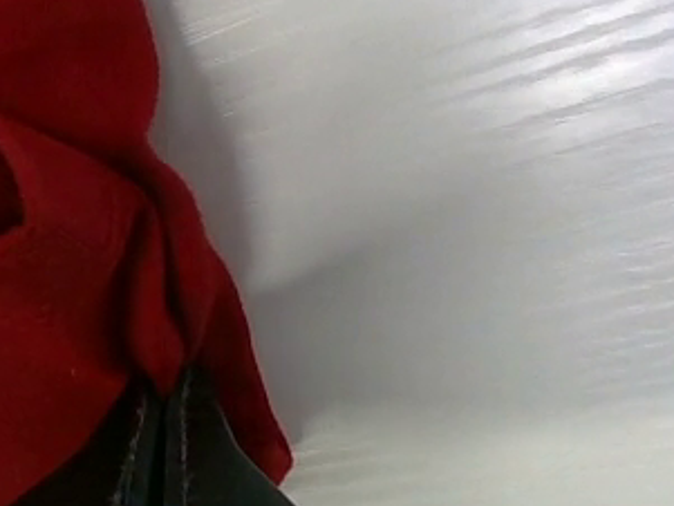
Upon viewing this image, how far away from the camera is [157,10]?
12.2cm

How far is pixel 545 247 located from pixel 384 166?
0.085 feet

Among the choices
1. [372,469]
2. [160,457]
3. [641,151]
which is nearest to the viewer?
[160,457]

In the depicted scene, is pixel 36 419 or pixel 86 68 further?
pixel 36 419

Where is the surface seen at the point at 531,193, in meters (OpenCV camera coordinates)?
(0.027, -0.008, 0.129)

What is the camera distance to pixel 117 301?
13.8 centimetres

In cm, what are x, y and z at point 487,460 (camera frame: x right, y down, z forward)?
(2.4, 3.4, 15.1)

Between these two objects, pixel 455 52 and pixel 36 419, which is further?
pixel 36 419

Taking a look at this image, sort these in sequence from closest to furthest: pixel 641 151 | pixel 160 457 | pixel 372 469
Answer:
pixel 160 457
pixel 641 151
pixel 372 469

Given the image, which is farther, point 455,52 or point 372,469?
point 372,469

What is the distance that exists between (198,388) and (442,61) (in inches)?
2.30

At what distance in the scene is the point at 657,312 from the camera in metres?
0.136

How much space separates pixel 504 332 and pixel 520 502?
3.4cm

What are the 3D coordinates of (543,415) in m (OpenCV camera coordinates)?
(0.032, 0.026, 0.146)

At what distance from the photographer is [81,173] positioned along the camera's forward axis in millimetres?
126

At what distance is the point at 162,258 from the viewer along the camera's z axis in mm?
136

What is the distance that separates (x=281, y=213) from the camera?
0.440 feet

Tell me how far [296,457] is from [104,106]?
0.070 meters

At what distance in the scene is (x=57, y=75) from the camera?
0.123 meters

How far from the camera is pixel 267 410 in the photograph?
0.147 meters

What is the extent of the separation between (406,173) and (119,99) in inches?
1.67

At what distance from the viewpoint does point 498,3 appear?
4.66 inches
